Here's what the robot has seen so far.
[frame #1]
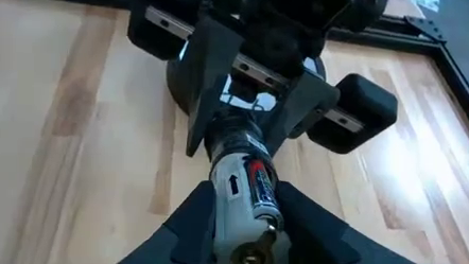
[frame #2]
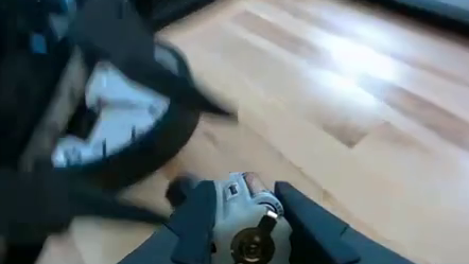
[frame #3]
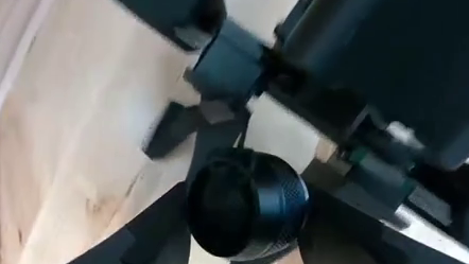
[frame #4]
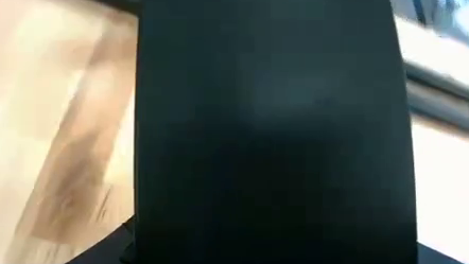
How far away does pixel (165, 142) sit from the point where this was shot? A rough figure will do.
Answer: 6 cm.
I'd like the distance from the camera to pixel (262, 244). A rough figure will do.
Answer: 6 cm.
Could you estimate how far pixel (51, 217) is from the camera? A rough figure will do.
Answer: 24 cm.
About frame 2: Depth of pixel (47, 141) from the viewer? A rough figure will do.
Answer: 16 cm.
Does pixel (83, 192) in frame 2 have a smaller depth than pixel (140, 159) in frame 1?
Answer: Yes.
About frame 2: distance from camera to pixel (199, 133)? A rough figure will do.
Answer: 34 cm.
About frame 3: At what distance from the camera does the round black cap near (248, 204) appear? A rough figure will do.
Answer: 8 cm.
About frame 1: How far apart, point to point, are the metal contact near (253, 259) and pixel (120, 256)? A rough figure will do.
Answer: 25 cm.
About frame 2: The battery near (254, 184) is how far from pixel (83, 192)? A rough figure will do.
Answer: 9 cm.
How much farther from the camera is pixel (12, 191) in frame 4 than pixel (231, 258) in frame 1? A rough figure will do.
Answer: 16 cm.
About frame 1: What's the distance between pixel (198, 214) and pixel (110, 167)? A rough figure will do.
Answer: 29 cm.
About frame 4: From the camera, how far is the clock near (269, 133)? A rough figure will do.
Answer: 7 cm.
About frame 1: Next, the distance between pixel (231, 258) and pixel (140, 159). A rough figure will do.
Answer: 29 cm.
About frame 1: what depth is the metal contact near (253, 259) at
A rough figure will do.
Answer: 8 cm.
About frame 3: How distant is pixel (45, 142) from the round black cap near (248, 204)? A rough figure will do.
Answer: 17 cm.
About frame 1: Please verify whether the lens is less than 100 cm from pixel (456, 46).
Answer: No.
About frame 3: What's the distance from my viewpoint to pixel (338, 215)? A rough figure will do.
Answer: 8 cm.
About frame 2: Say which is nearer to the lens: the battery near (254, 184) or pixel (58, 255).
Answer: The battery near (254, 184).
